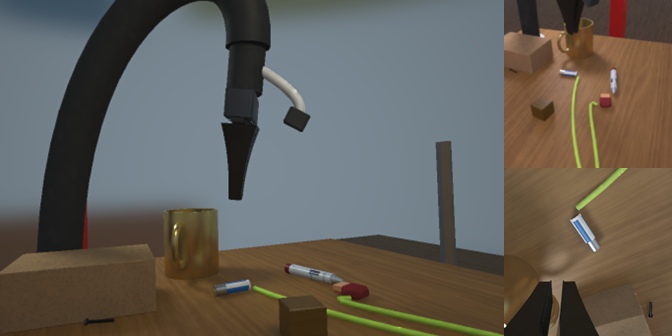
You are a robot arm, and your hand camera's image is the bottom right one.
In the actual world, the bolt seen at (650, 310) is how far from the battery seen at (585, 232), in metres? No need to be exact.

Approx. 0.17 m

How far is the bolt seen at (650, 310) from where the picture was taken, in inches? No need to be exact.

Approx. 11 in

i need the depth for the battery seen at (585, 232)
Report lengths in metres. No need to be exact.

Approx. 0.22 m

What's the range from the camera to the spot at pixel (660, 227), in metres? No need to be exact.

Approx. 0.23 m

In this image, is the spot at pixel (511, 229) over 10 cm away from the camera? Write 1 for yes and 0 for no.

1

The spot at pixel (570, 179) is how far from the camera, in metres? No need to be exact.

Approx. 0.20 m

